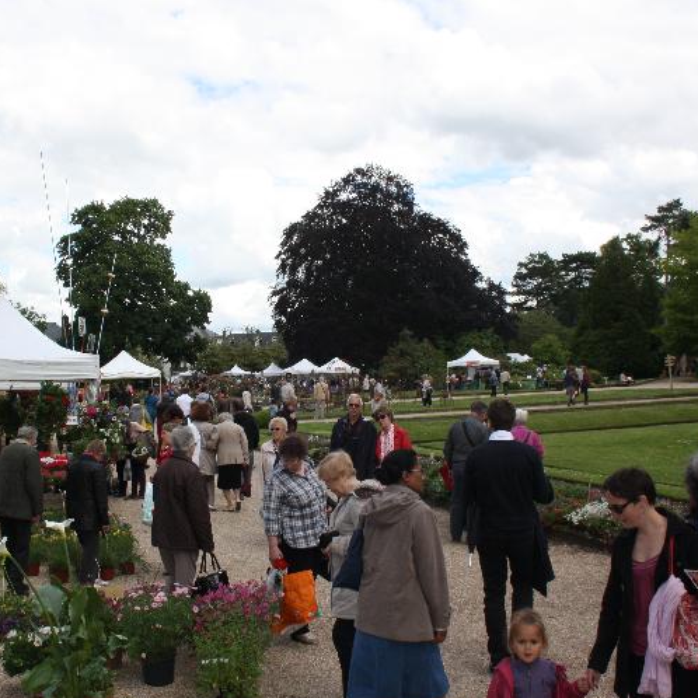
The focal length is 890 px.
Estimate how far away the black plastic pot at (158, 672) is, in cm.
604.3
